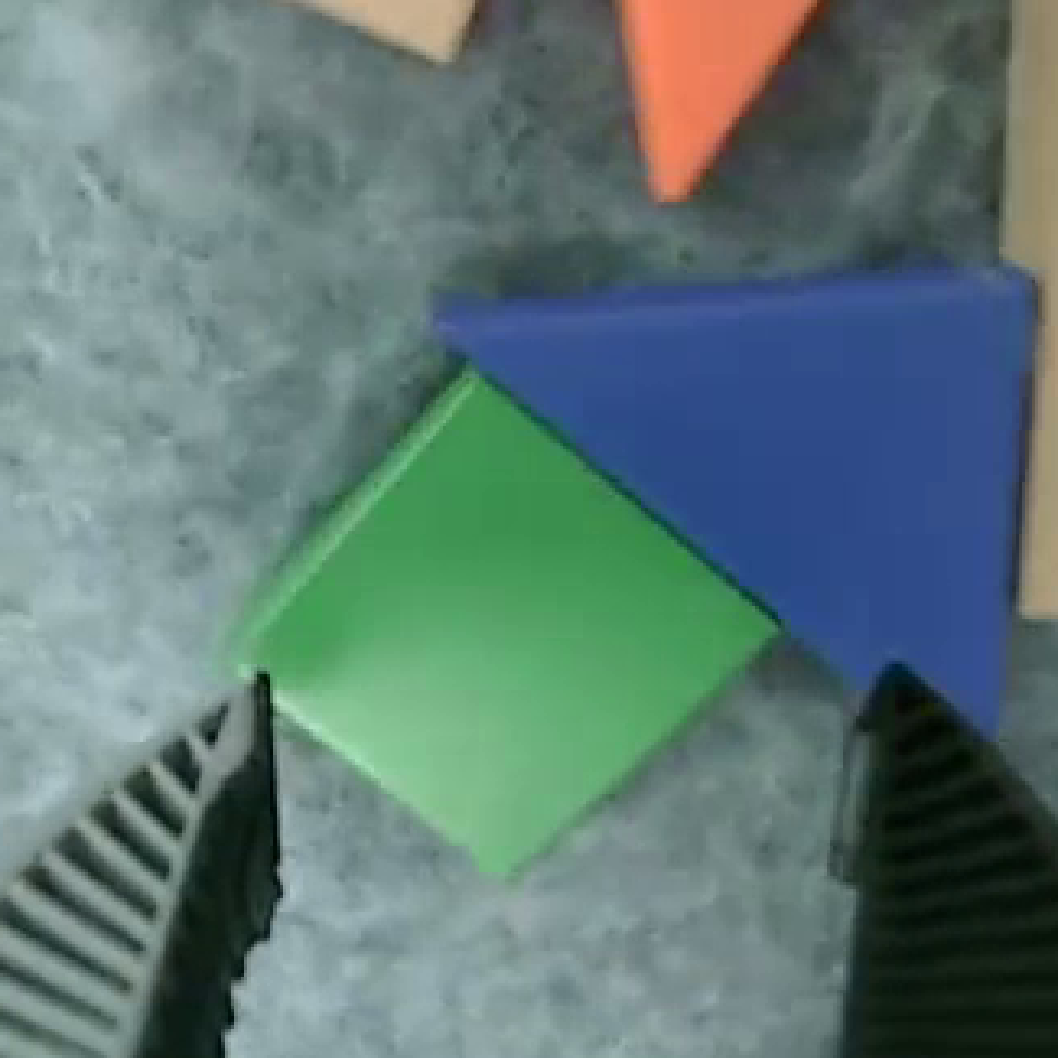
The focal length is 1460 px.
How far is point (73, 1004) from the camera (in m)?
0.090
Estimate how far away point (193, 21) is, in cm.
12.2
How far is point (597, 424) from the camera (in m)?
0.123
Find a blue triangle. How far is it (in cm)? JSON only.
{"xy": [821, 434], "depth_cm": 12.3}
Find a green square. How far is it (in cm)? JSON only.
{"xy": [496, 633], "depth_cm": 12.9}
